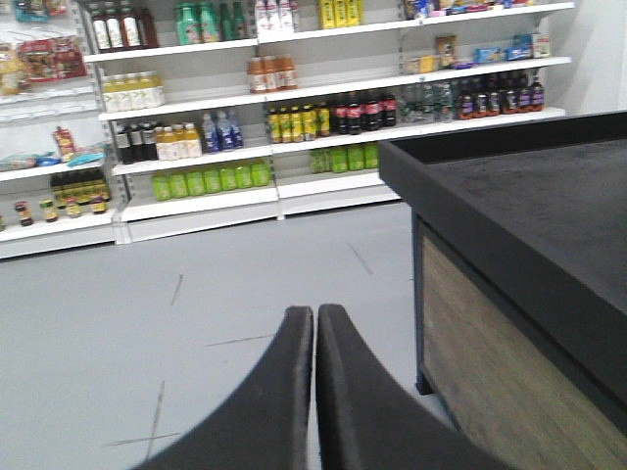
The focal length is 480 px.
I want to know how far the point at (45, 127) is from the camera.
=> 2901 millimetres
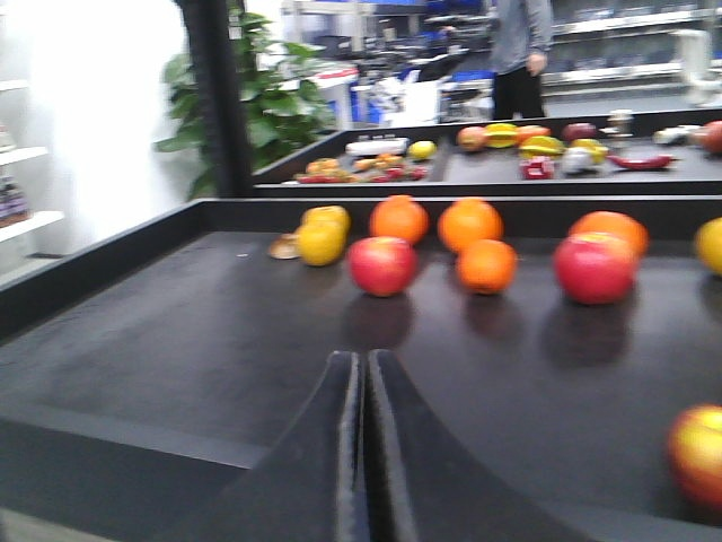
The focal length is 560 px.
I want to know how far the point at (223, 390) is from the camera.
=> 649 millimetres
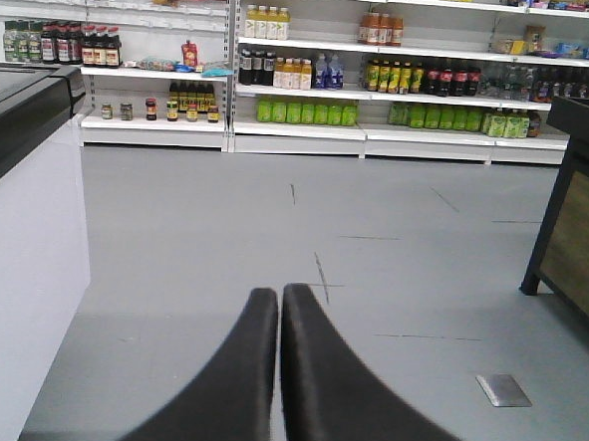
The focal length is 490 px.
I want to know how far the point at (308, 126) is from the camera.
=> 3391 millimetres
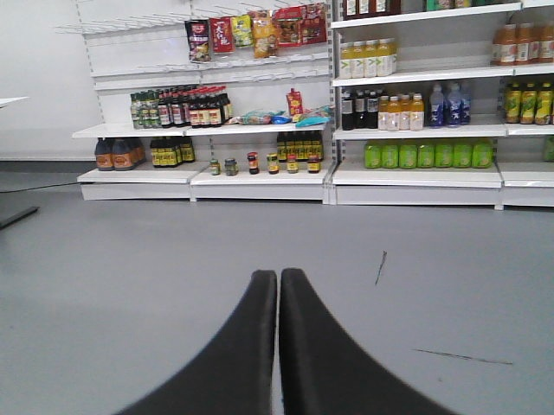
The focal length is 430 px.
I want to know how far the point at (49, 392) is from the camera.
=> 1385 millimetres
